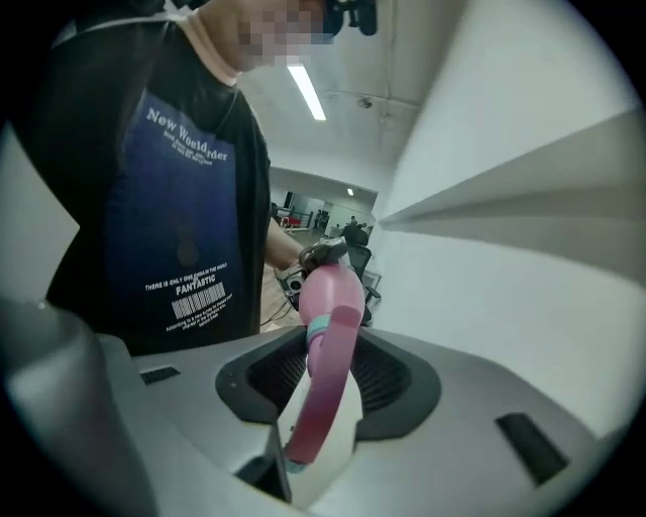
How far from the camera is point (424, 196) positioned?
81.3 cm

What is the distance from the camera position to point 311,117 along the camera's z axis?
3120 mm

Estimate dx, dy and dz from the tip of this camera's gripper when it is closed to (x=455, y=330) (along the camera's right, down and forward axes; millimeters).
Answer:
(490, 228, 331)

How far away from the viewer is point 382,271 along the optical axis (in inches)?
84.24

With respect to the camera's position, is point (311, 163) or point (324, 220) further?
point (324, 220)

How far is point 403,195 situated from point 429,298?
123.9 cm

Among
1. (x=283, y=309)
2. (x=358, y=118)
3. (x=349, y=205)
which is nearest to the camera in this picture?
(x=283, y=309)

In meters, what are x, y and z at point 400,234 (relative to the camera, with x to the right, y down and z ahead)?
(0.943, -0.276, 1.850)

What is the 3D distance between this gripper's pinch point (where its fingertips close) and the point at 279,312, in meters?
1.96

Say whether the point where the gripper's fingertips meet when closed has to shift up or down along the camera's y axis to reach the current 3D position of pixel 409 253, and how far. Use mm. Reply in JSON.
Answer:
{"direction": "up", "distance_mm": 73}

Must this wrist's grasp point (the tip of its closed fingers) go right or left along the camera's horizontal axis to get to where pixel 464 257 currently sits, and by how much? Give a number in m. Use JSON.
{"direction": "right", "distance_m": 0.618}

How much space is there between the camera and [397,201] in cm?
178.9

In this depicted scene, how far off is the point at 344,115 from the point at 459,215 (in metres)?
3.42

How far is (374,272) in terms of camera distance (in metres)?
1.92

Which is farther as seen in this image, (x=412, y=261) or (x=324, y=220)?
(x=324, y=220)

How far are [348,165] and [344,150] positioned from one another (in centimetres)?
38.6

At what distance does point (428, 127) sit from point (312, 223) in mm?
4137

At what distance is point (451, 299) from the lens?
539 mm

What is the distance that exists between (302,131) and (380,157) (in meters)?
2.12

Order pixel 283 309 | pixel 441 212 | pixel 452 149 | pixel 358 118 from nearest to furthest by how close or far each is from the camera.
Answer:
pixel 452 149, pixel 441 212, pixel 283 309, pixel 358 118

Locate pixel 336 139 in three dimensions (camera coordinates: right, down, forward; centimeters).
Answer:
(23.0, -284.6, 319.9)

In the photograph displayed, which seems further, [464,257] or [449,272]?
[449,272]

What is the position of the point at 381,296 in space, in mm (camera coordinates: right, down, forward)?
(618, 463, 1667)

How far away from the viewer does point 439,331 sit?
52.7 cm

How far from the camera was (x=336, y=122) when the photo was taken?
2927 mm

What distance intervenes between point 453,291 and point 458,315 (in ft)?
0.41

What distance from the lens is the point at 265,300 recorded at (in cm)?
195.7
